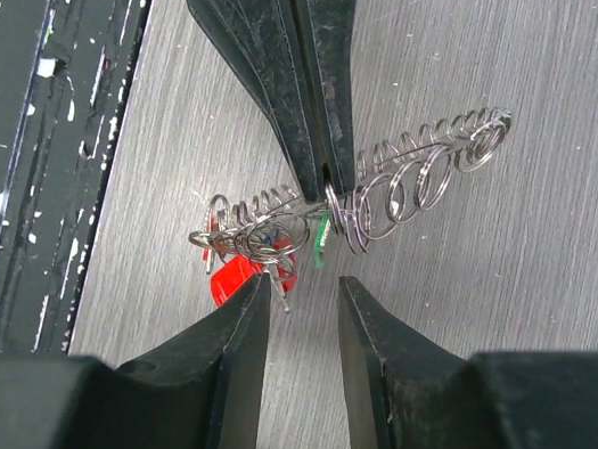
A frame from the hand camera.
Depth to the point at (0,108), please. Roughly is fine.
The camera is separated from the point at (0,108) by 30 cm.

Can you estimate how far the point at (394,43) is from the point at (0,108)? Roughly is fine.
The actual distance between the point at (0,108) and the point at (394,43) is close to 27 cm.

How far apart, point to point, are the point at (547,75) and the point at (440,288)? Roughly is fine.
The real-world distance between the point at (547,75) and the point at (440,288) is approximately 16 cm.

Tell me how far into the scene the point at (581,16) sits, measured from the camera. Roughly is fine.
The estimated depth of the point at (581,16) from the camera is 30 cm.

